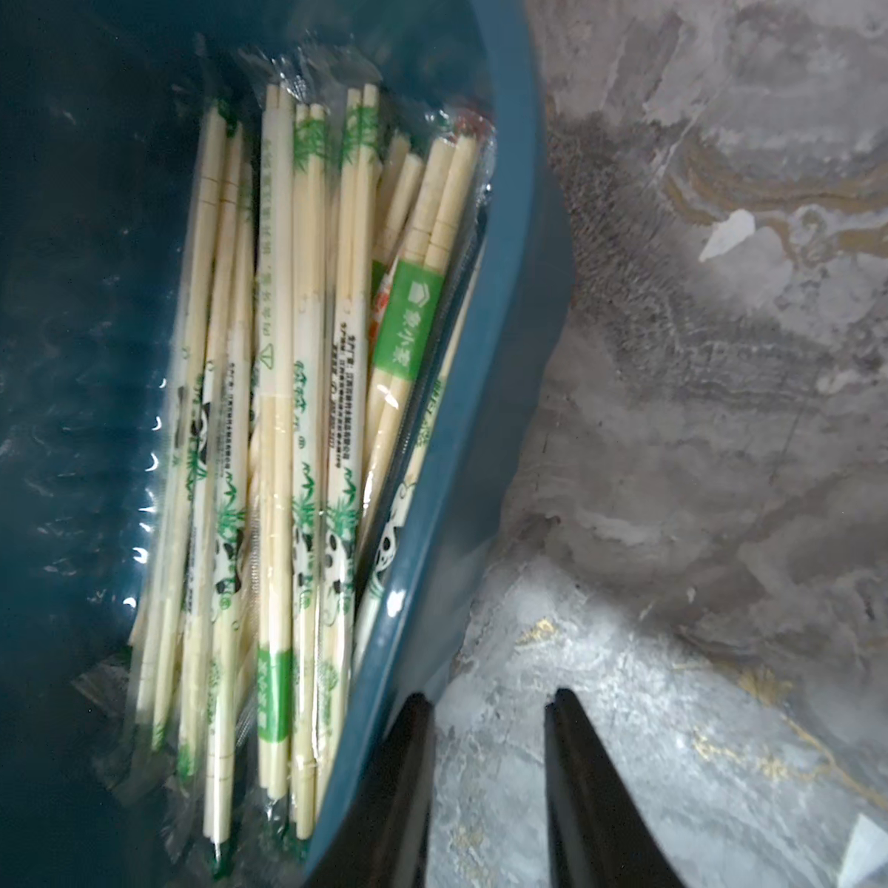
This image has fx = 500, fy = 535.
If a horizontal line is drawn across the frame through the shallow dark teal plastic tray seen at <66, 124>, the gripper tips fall below it.
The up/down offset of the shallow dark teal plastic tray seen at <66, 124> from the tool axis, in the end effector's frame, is 9.8cm up.
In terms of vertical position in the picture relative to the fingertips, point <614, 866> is further down.
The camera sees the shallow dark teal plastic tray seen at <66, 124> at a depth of 13.0cm.
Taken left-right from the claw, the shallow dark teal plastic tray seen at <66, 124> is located 11.4cm to the left.
